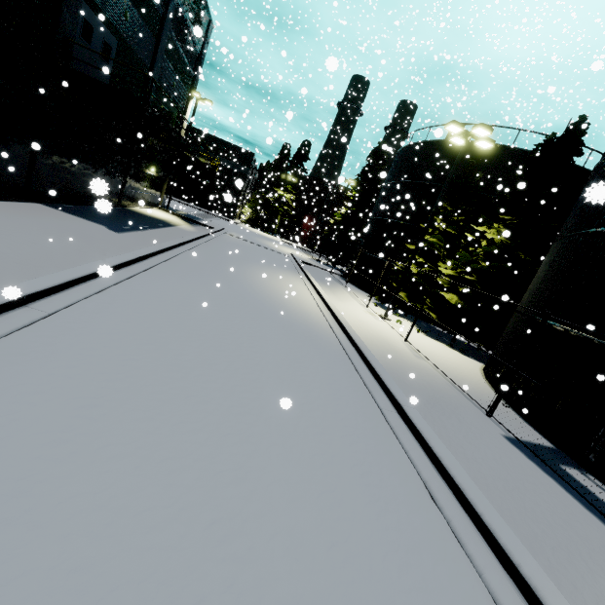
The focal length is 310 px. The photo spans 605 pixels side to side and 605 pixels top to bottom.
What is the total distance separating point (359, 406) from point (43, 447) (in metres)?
5.14

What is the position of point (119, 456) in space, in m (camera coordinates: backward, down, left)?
(-3.32, 1.65, 1.96)

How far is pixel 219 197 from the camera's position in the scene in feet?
165

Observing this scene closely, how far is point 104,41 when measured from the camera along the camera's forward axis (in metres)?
13.3

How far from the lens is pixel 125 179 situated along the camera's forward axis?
19146mm

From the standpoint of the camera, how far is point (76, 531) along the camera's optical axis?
2539mm

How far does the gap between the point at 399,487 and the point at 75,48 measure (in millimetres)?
17648

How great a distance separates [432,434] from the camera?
5901 mm

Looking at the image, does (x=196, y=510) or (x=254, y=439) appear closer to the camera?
(x=196, y=510)

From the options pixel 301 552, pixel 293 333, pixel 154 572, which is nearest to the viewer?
pixel 154 572

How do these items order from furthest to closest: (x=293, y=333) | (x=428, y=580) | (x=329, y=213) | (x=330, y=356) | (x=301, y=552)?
(x=329, y=213) > (x=293, y=333) > (x=330, y=356) > (x=428, y=580) > (x=301, y=552)

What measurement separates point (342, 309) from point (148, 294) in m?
10.5

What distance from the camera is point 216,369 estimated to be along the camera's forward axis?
5770mm

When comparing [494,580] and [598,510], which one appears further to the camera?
[598,510]

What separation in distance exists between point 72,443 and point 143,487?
92cm

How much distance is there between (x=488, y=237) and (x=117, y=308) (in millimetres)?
17165

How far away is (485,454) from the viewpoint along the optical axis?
6548mm

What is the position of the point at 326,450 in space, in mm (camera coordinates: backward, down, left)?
(-4737, 2245, -369)

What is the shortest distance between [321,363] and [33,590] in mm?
6296

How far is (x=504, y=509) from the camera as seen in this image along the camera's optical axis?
5.32 metres

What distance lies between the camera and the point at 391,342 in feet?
40.9

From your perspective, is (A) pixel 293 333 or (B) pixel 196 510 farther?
(A) pixel 293 333

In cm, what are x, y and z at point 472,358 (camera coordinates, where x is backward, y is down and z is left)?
(-1593, 282, -865)
